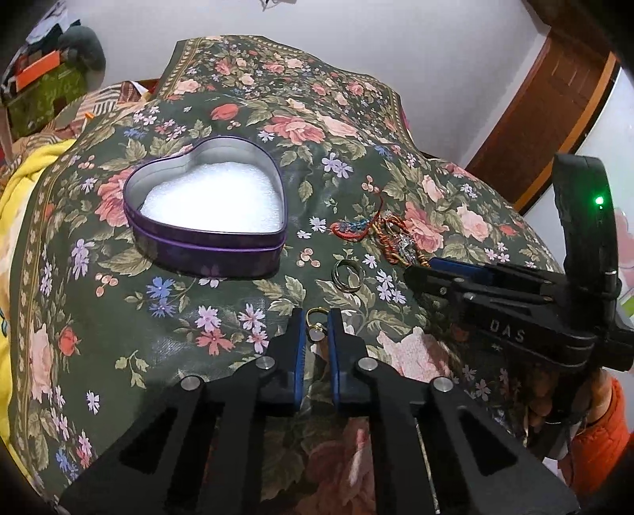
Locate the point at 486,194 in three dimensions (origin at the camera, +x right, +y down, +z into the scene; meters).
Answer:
(0.225, -0.082, 0.262)

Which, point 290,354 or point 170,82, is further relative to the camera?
point 170,82

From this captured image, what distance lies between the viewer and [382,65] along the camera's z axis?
1.18 metres

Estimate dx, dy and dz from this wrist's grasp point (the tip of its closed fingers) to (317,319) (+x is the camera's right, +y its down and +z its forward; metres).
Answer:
(-0.001, 0.001, 0.000)

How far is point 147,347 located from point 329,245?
0.13 metres

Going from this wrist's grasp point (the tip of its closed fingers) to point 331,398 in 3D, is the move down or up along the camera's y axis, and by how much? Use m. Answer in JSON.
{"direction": "down", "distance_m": 0.033}

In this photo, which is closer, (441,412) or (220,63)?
(441,412)

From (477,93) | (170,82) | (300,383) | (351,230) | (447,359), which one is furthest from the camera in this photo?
(477,93)

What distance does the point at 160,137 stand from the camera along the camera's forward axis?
0.18 metres

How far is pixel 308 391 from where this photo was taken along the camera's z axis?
10.0cm

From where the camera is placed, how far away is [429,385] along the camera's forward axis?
0.07 metres

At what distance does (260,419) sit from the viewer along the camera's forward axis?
5.9cm

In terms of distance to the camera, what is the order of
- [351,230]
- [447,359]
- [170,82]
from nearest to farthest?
[447,359], [351,230], [170,82]

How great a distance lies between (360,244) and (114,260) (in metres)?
0.17

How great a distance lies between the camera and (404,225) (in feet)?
0.72

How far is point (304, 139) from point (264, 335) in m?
0.17

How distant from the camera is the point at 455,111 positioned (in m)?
1.50

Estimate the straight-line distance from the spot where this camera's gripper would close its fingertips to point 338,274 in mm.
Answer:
35

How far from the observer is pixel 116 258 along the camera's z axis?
0.10 metres

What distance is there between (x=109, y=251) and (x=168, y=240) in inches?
1.97

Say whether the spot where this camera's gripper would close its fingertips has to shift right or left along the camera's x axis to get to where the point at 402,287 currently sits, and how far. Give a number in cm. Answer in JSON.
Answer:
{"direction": "right", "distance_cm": 6.1}

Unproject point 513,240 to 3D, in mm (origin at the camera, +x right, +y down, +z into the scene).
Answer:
(215, -16, 205)

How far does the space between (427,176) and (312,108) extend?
16.8 cm

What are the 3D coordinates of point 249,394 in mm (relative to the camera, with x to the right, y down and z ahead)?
(-21, 42, 62)

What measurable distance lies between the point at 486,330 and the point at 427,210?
0.18 meters

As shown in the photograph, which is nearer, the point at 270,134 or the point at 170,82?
the point at 270,134

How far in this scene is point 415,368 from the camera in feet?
0.41
